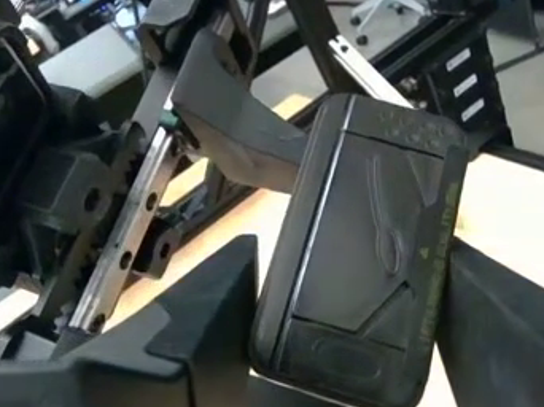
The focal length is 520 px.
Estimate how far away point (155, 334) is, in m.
0.064
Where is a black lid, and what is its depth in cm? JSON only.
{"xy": [365, 256], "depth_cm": 8.9}
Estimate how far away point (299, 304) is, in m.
0.087
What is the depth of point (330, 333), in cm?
8.5
